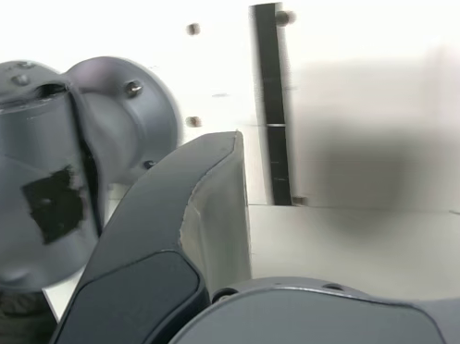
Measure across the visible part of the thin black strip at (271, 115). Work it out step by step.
True span ≈ 14.8 cm
Edges: (263, 5), (278, 205)
Apparent span = √((278 − 263)² + (205 − 5)²) = 201 px
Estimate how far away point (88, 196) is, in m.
0.213
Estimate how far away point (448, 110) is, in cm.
22.9
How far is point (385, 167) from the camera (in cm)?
25.7
